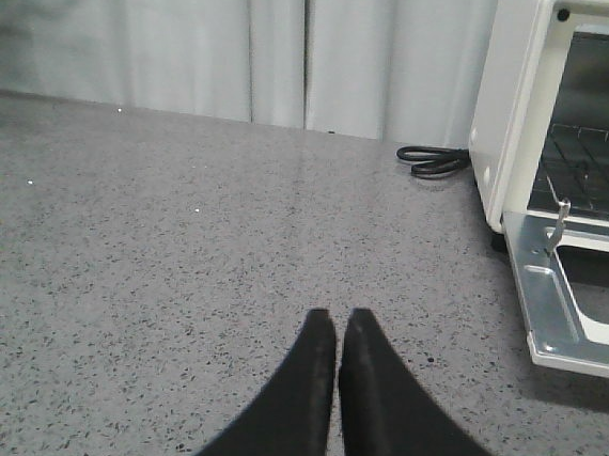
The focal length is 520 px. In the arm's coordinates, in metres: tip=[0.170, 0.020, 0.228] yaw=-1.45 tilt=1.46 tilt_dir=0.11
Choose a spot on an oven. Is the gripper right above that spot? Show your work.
Oven: pixel (524, 103)
Spot straight below the gripper: below the image
Error right in the image ≈ 0.131 m
Error up in the image ≈ 0.266 m
Image right, in the arm's axes = (cos(yaw), sin(yaw)) = (cos(-1.45), sin(-1.45)) = (0.121, -0.993)
Image up, in the arm's axes = (-sin(yaw), cos(yaw)) = (0.993, 0.121)
Move = error right × image right + error up × image up = 0.131 × (0.121, -0.993) + 0.266 × (0.993, 0.121) = (0.280, -0.098) m
Target = tip + move = (0.170, 0.020) + (0.280, -0.098) = (0.450, -0.078) m
Distance to move = √(0.280² + (-0.098)²) = 0.297 m
Lined up (within 0.02 m)? 0.297 ≥ 0.02, so no
